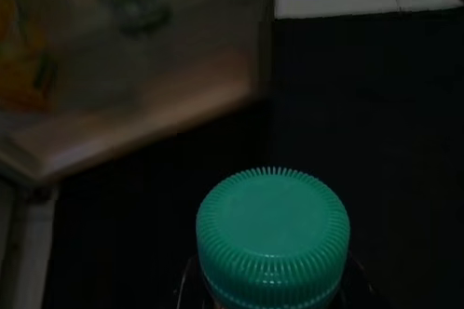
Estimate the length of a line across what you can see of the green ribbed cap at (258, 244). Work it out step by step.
True size ~ 2.8 cm
Edges: (198, 240), (347, 250)
Size in pixels = sqrt((347 - 198)**2 + (250 - 240)**2) = 149 px
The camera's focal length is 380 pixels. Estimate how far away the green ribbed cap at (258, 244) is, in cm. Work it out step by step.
Distance = focal length * true size / size in pixels = 380 * 2.8 / 149 = 7.1 cm
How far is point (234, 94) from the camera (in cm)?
59.3
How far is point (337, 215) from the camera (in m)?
0.076
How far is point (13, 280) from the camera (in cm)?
54.6
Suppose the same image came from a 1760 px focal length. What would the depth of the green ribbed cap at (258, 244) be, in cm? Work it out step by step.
Distance = focal length * true size / size in pixels = 1760 * 2.8 / 149 = 33.1 cm
